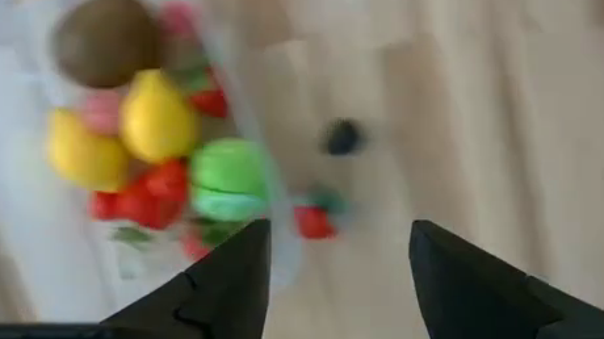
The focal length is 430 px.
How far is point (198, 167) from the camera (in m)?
0.260
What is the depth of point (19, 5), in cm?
28.7
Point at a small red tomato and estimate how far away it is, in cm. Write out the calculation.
Position in the image: (314, 224)
Opposite edges: (297, 222), (330, 222)
Size in the image = 330 - 297 = 33 px
Real size ~ 2.2 cm
Distance from the camera = focal length * real size / size in the image = 430 * 2.2 / 33 = 28.7 cm
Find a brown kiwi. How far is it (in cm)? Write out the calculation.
Position in the image: (107, 34)
Opposite edges: (57, 65), (154, 18)
Size in the image = sqrt((154 - 57)**2 + (65 - 18)**2) = 108 px
Real size ~ 6.1 cm
Distance from the camera = focal length * real size / size in the image = 430 * 6.1 / 108 = 24.3 cm
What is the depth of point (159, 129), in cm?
25.5
